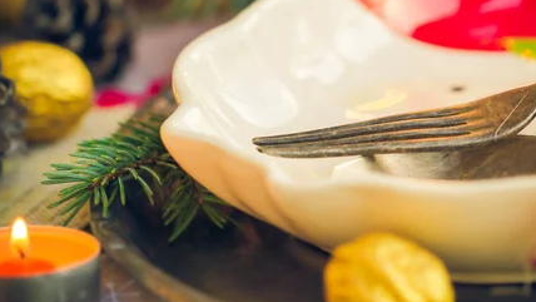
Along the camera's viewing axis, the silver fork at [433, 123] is 0.378 m out.
